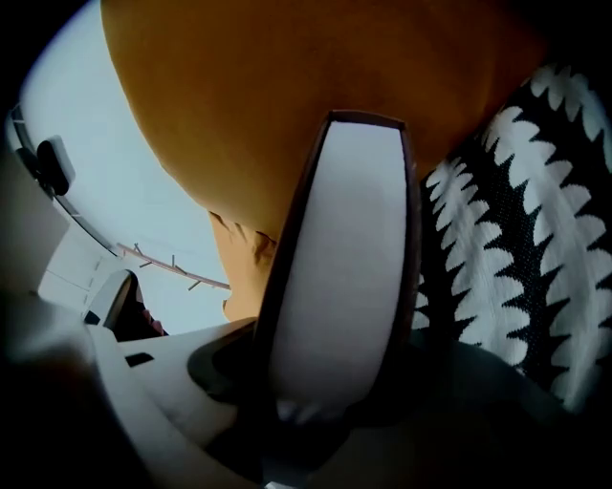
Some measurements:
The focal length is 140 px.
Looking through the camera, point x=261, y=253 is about 249 mm away.
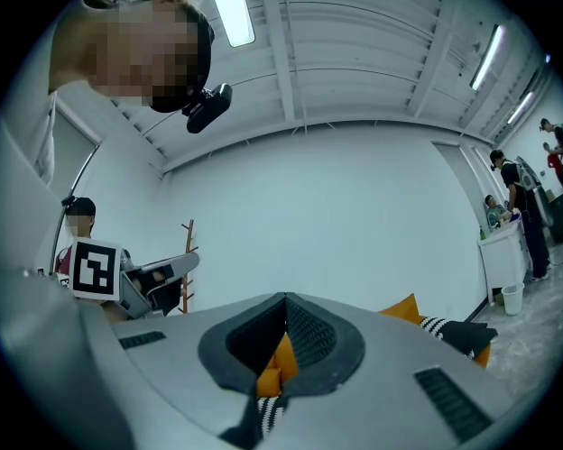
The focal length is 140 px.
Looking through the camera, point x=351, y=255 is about 973 mm away.
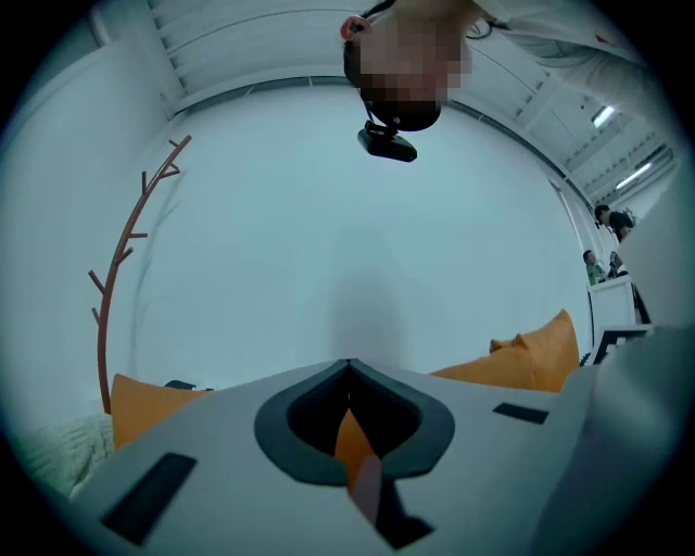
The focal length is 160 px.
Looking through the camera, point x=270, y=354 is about 410 mm away.
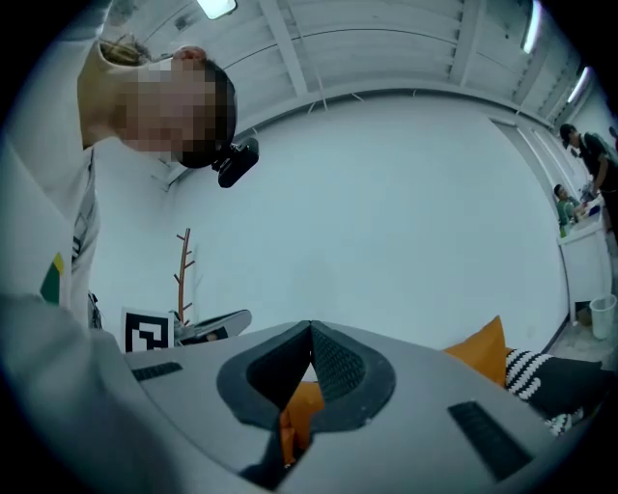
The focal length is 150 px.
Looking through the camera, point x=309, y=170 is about 932 mm away.
